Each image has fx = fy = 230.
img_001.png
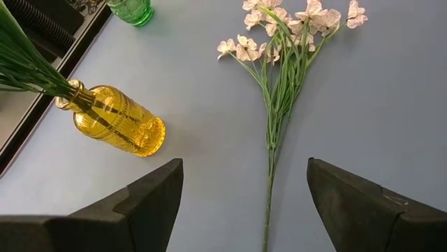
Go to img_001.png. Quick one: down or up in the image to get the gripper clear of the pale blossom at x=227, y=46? down
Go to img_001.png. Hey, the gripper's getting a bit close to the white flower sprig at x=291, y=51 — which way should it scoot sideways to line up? right
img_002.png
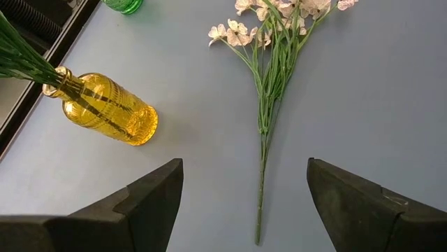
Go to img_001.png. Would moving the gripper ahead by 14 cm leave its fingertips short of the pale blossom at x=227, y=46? Yes
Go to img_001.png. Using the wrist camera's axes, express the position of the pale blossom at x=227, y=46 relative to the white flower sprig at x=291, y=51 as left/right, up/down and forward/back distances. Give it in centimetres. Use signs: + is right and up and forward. -7.7, 2.4, 5.1
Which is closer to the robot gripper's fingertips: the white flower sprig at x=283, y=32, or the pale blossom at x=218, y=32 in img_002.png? white flower sprig
